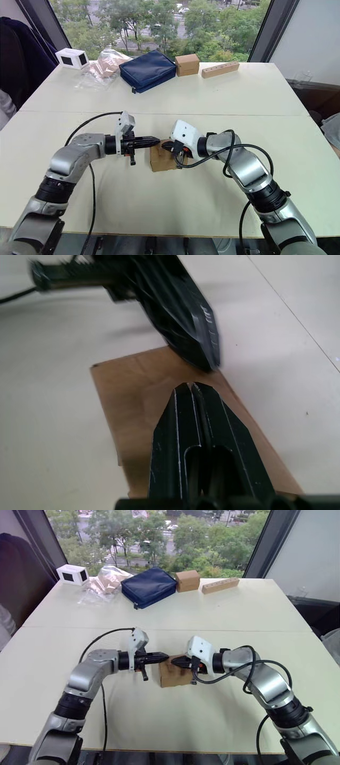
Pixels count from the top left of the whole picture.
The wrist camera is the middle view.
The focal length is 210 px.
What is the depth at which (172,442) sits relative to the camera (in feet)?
0.199

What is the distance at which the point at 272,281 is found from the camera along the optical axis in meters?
0.270

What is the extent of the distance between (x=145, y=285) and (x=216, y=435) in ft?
0.286

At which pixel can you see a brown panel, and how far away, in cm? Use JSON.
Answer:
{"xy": [132, 398], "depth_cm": 10.4}

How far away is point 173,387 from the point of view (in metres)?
0.110

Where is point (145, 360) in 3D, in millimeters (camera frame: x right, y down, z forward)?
(-13, -12, 115)

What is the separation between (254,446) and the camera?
62mm

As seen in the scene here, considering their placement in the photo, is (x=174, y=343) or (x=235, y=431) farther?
(x=174, y=343)

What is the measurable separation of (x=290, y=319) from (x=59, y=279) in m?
0.239

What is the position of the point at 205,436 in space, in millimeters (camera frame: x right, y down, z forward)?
(11, 17, 63)

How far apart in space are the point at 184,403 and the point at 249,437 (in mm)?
26

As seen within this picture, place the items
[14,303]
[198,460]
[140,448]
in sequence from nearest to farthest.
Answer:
[198,460], [140,448], [14,303]

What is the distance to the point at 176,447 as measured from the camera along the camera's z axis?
5.9 centimetres

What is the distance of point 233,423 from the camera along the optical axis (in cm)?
6.8

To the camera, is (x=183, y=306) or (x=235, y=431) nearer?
(x=235, y=431)

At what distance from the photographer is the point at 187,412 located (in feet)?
0.236

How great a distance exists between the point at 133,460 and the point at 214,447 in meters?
0.045

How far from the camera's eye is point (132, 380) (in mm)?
108
